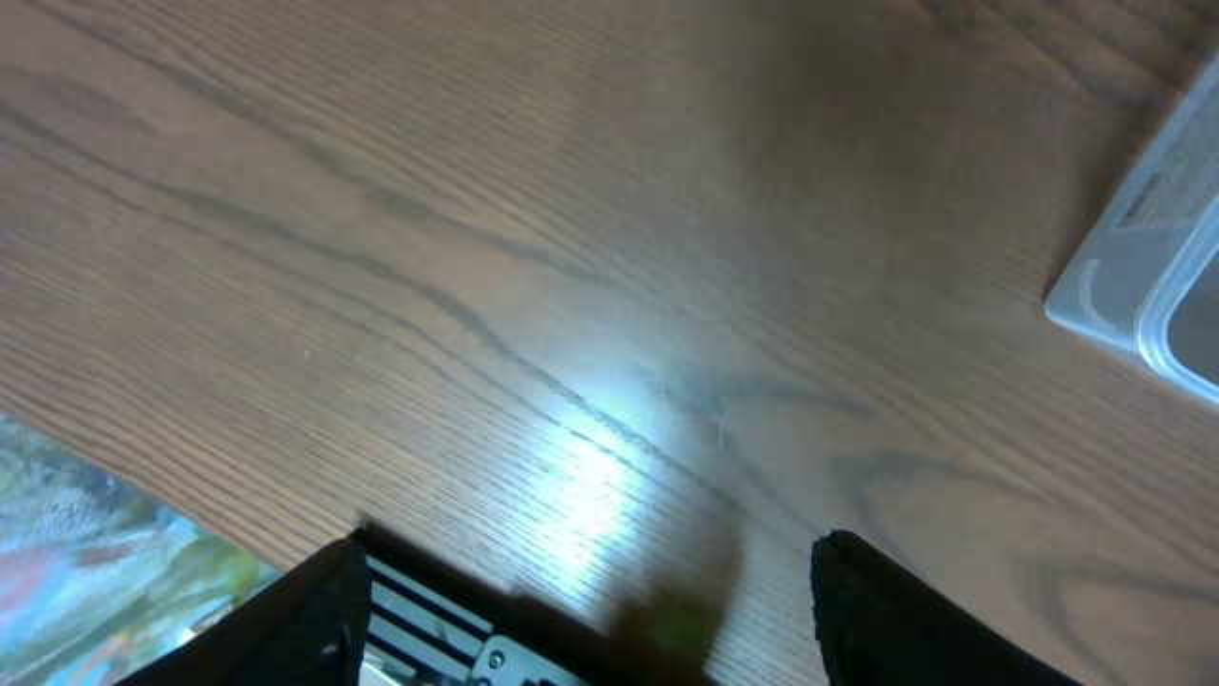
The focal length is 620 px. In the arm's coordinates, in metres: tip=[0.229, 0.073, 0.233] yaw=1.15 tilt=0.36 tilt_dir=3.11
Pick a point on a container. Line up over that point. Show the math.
Container: pixel (1132, 298)
Spot straight below the gripper: (676, 352)
Offset right in the picture ≈ 0.173 m
Offset up in the picture ≈ 0.037 m
Picture right, in the arm's axes = (cos(yaw), sin(yaw)) = (cos(1.15), sin(1.15)) = (0.408, 0.913)
Picture up, in the arm's axes = (-sin(yaw), cos(yaw)) = (-0.913, 0.408)
Move = offset right × picture right + offset up × picture up = 0.173 × (0.408, 0.913) + 0.037 × (-0.913, 0.408) = (0.037, 0.173) m
Goal = tip + move = (0.229, 0.073) + (0.037, 0.173) = (0.266, 0.246) m
Distance to move = √(0.037² + 0.173²) = 0.177 m
Lined up before the move (within 0.02 m)? 0.177 ≥ 0.02, so no
